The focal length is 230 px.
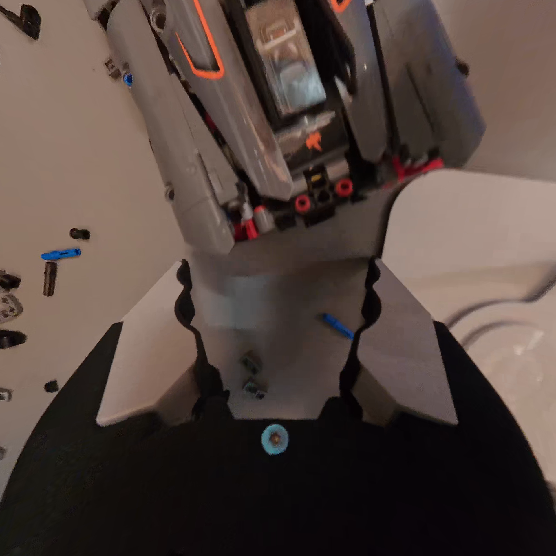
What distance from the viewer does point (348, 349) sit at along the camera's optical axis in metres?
0.157

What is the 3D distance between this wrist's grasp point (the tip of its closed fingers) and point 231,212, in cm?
6.4

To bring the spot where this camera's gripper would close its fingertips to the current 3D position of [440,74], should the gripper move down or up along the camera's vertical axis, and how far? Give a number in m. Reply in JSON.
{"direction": "up", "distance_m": 0.049}

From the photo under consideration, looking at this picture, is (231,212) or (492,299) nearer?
(231,212)

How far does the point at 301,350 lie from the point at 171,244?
0.370ft

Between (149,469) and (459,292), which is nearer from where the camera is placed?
(149,469)

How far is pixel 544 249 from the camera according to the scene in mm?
138

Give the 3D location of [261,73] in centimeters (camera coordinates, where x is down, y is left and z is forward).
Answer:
(-6.5, 0.5, 7.4)

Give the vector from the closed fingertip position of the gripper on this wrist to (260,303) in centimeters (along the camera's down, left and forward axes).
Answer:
(3.2, 1.3, 0.5)

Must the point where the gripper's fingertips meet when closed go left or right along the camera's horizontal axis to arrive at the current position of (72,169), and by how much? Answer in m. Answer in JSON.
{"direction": "left", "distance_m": 0.135}

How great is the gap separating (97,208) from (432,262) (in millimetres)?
219

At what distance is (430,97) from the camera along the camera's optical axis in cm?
7.4

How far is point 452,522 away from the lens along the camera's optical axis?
0.039 m

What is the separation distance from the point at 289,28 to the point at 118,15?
74mm

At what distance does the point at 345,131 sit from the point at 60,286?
7.93 inches

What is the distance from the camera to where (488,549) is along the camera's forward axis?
0.037 m

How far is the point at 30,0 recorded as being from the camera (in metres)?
0.141

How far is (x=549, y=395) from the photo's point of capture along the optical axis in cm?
14.1

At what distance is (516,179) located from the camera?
0.443 ft

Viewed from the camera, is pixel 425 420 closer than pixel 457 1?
Yes

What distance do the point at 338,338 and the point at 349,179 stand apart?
0.106 metres

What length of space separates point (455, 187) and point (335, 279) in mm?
88

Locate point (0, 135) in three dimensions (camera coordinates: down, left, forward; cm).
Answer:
(-9.3, 18.1, 15.2)

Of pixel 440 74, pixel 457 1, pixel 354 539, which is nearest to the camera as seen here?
pixel 354 539

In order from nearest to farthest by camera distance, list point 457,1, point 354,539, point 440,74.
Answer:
point 354,539
point 440,74
point 457,1

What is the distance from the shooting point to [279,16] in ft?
0.234

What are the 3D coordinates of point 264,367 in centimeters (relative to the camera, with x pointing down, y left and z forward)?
(6.2, 0.9, 16.2)
